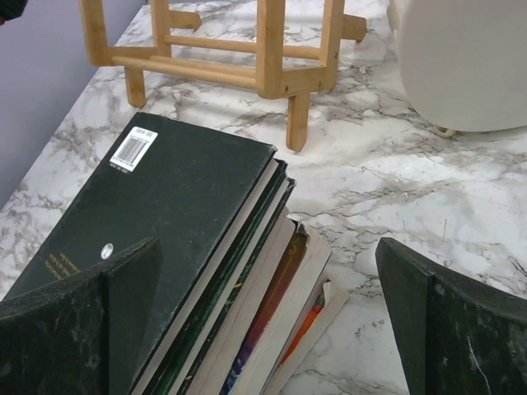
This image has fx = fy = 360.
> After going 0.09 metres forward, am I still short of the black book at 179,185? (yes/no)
No.
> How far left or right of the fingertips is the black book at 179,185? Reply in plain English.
I'd say 0.052 metres left.
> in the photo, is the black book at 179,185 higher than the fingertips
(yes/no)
Yes.
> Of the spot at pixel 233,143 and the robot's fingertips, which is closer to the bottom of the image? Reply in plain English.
The robot's fingertips are closer to the bottom edge than the spot at pixel 233,143.
